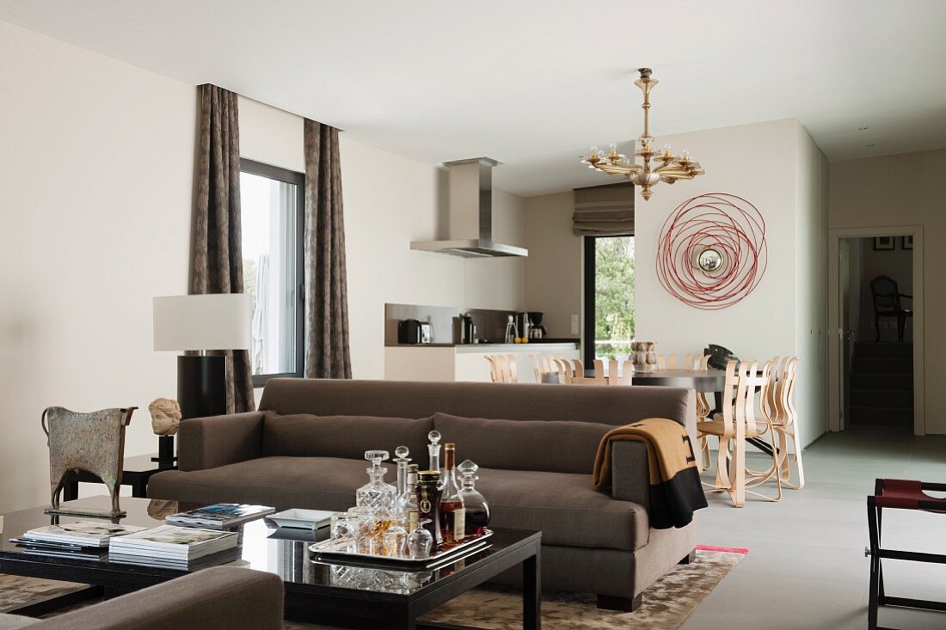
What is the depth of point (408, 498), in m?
2.477
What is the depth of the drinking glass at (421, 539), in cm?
238.9
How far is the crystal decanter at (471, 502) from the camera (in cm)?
265.2
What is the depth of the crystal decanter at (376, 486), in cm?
250.0
